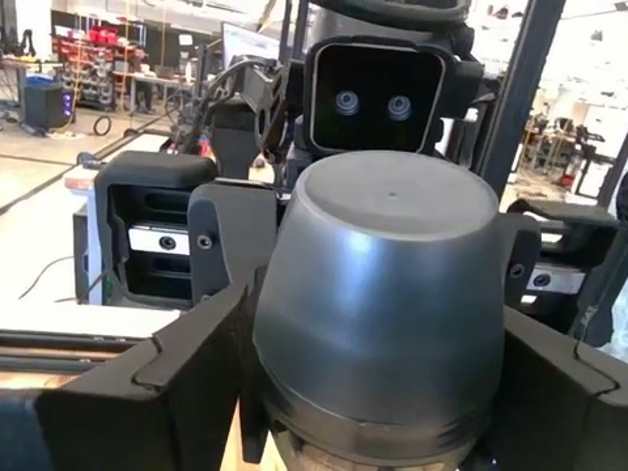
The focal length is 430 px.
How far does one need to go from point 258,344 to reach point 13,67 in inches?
242.46

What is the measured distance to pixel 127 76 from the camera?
4.754 metres

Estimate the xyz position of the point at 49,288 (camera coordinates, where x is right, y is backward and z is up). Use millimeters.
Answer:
(-1501, -2382, -301)

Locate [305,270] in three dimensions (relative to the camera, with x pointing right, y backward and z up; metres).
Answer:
(-0.001, -0.069, -0.006)

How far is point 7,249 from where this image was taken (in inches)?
106.71

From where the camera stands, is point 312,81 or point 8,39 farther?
point 8,39

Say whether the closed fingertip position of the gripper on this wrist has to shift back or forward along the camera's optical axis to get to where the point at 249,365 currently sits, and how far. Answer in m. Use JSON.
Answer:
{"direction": "back", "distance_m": 0.021}

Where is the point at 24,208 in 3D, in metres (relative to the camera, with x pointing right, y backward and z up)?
(-2.286, -3.317, 0.211)

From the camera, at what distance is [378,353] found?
0.212 feet

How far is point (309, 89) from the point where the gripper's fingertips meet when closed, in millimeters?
85

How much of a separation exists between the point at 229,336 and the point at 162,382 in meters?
0.023

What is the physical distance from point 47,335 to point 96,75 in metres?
5.030

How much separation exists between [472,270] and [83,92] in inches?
225.86

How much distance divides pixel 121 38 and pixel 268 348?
18.080ft

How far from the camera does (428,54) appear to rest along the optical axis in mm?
141

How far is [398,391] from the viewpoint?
2.61 inches

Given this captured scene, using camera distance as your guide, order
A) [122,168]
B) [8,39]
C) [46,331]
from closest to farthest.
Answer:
1. [122,168]
2. [46,331]
3. [8,39]

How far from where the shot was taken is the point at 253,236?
13.2 cm

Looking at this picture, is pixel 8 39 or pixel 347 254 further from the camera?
pixel 8 39

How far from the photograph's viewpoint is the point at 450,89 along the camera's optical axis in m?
0.151

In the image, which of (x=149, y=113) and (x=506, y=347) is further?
(x=149, y=113)

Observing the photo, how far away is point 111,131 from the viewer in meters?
4.844

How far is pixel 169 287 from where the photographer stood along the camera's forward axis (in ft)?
0.566

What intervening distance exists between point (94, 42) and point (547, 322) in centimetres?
562.4

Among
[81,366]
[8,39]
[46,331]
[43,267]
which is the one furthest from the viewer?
[8,39]

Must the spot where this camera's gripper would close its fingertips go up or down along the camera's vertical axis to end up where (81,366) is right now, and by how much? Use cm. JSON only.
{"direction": "down", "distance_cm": 17.2}

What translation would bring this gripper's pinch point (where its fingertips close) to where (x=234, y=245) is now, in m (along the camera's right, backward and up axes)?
(-0.034, -0.022, 0.017)
